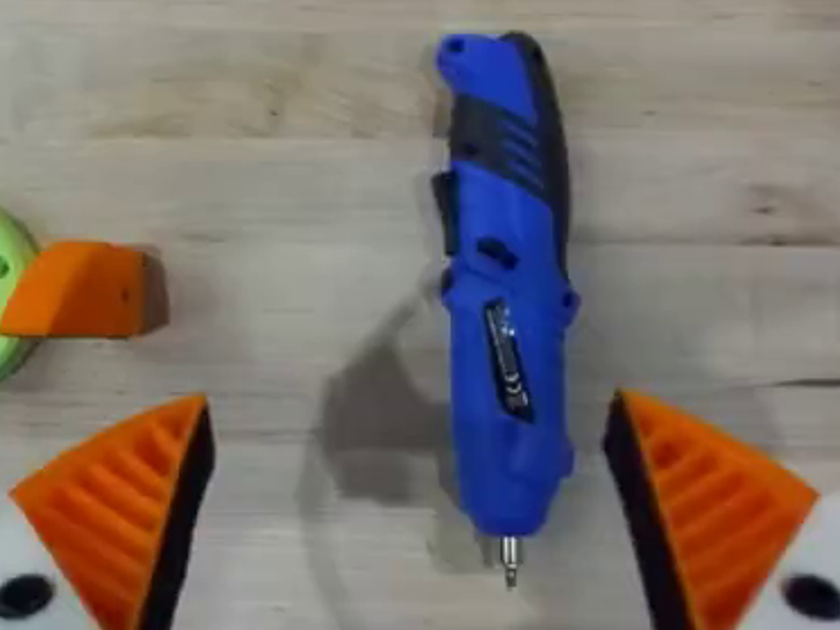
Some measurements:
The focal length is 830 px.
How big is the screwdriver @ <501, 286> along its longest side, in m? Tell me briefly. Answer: 0.200 meters.
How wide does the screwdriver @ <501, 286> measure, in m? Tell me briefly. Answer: The screwdriver @ <501, 286>: about 0.053 meters.
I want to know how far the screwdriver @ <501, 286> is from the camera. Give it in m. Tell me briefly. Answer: It's roughly 0.323 meters from the lens.
